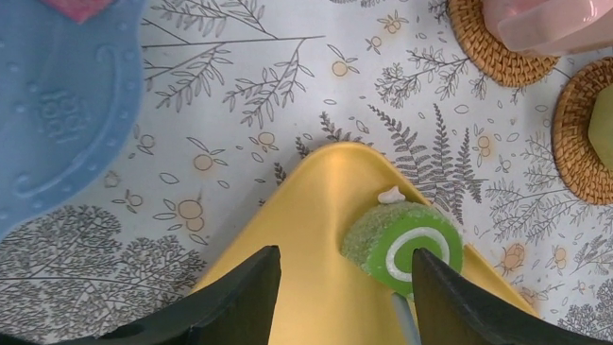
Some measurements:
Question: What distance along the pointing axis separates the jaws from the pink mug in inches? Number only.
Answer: 2.7

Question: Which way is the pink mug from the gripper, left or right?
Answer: right

